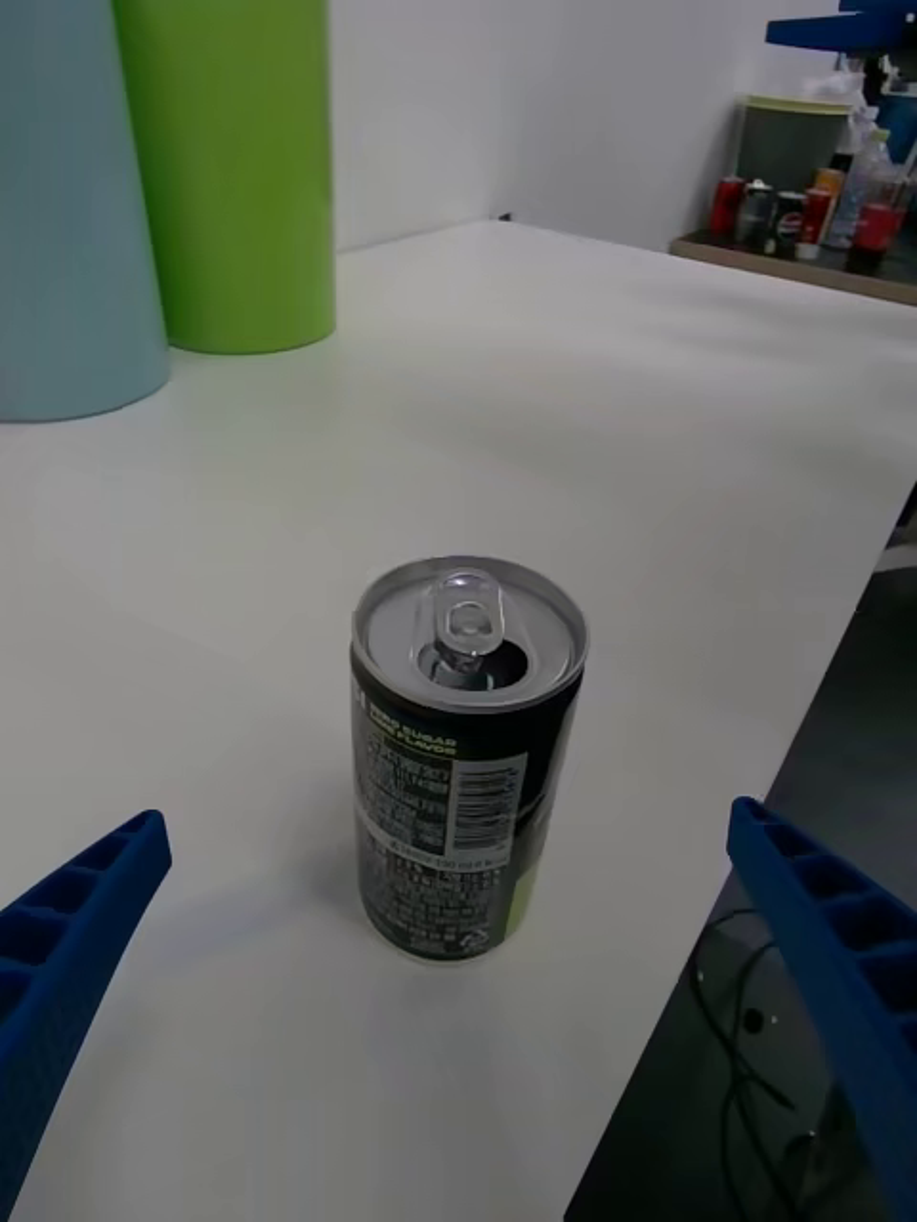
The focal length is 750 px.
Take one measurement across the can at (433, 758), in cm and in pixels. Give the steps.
Actual size ≈ 4.9 cm
Edge pixels: (354, 758), (562, 758)
Apparent size = 562 − 354 = 208 px
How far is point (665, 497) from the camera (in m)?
0.426
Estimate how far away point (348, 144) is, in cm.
76.6
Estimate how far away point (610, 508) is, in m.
0.411
